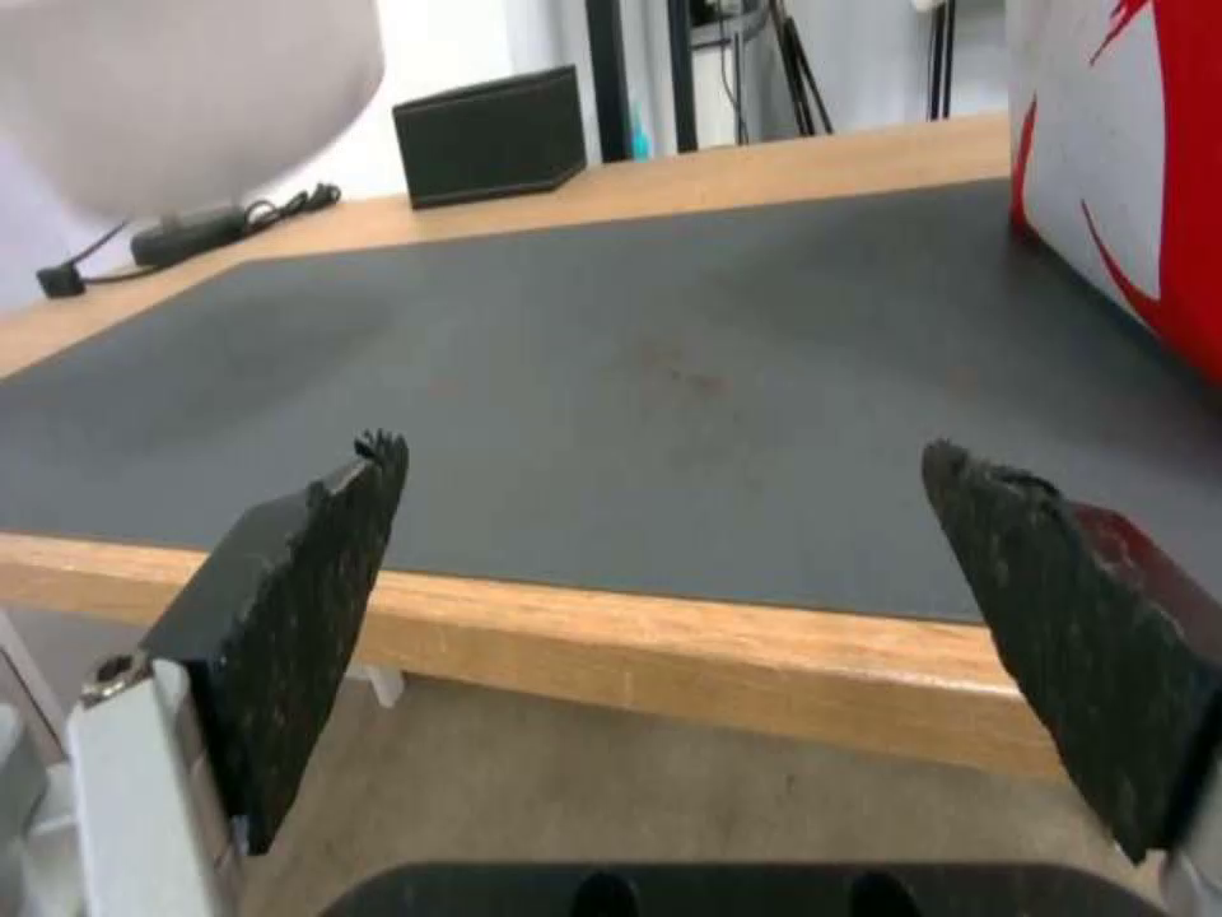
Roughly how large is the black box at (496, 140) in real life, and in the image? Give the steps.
Real size ≈ 22.4 cm
Edges: (403, 160), (580, 123)
Apparent size = √((580 − 403)² + (160 − 123)²) = 181 px
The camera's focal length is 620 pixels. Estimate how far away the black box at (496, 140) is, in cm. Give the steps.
Distance = focal length × real size ÷ apparent size = 620 × 22.4 ÷ 181 = 76.7 cm
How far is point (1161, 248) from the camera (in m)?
0.230
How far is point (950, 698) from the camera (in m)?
0.175
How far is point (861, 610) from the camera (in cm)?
19.8
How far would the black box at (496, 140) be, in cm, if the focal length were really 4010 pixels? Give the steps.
Distance = focal length × real size ÷ apparent size = 4010 × 22.4 ÷ 181 = 496.3 cm
